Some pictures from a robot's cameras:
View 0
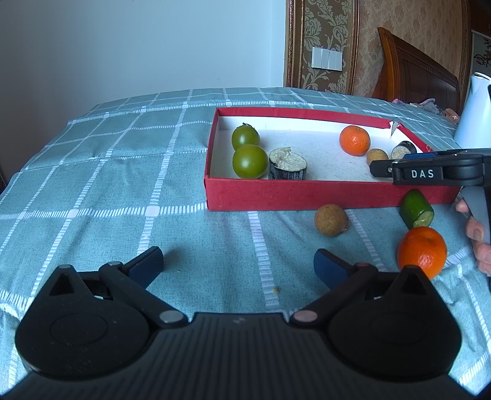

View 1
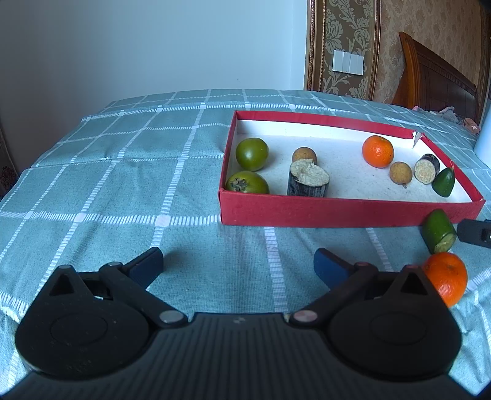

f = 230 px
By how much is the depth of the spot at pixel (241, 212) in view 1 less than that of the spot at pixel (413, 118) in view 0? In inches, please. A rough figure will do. 13 in
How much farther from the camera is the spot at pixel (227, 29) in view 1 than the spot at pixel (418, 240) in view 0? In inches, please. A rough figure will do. 20 in
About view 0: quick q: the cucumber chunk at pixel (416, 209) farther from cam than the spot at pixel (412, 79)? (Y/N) N
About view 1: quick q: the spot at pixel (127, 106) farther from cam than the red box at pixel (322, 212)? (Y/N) Y
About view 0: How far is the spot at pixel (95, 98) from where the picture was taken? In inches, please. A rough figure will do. approximately 25 in
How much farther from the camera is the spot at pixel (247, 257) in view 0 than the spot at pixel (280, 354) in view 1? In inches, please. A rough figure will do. 4 in
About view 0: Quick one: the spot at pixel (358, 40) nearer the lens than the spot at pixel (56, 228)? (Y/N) N
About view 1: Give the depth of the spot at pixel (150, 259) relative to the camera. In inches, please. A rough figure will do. approximately 5 in
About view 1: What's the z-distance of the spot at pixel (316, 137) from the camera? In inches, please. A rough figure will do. approximately 12 in
